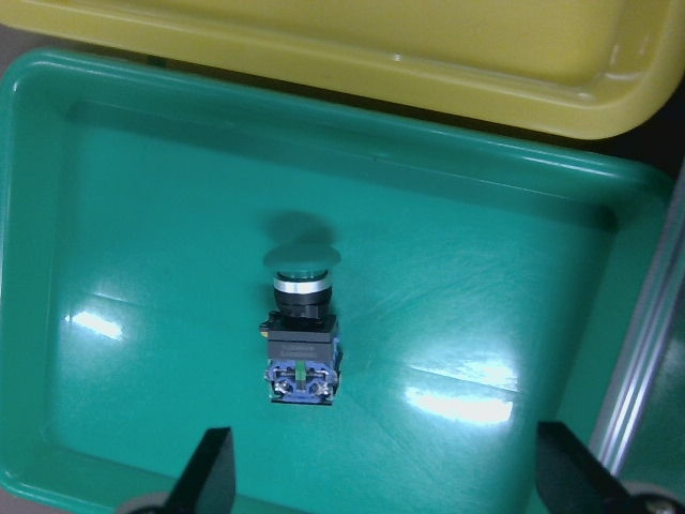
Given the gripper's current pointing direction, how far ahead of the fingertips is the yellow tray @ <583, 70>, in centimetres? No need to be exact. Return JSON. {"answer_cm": 9}
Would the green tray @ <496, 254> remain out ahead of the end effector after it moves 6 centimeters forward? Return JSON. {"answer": true}
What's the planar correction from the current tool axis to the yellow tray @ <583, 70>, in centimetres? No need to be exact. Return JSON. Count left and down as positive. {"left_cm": -10, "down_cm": -14}
